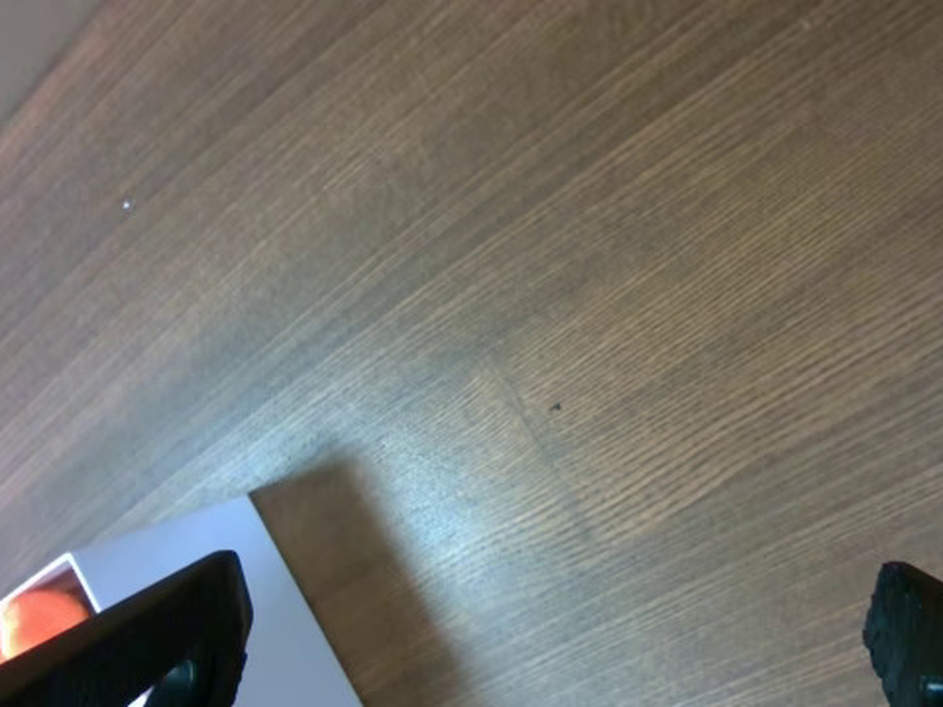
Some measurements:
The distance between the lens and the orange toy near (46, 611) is 267mm.
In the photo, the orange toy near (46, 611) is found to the left of the gripper.
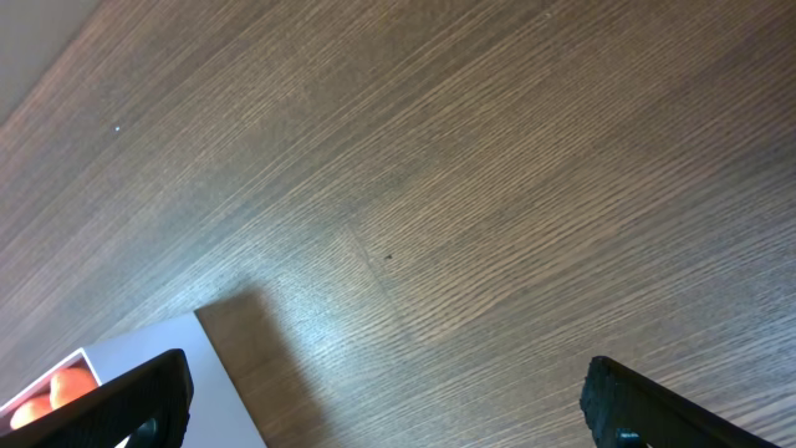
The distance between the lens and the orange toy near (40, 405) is 281mm.
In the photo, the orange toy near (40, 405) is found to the left of the gripper.
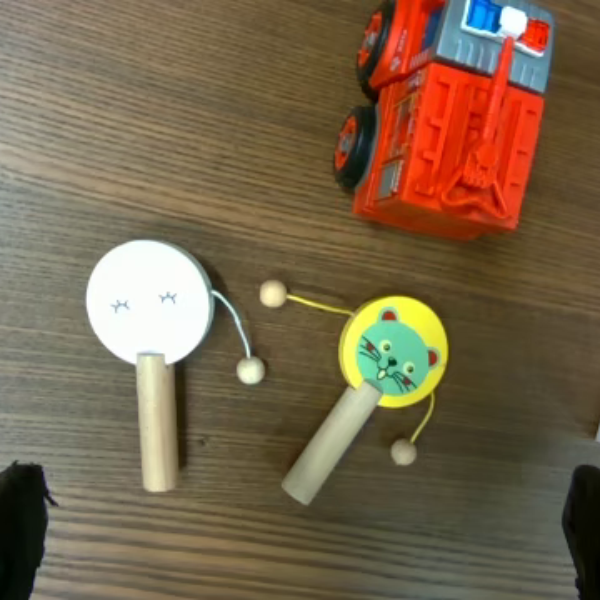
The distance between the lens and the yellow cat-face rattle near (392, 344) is 240mm.
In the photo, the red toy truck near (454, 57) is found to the right of the gripper.
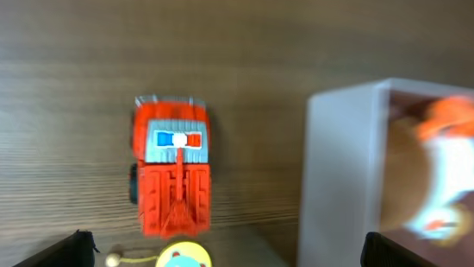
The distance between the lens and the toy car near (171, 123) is 186mm.
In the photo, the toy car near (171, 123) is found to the left of the gripper.
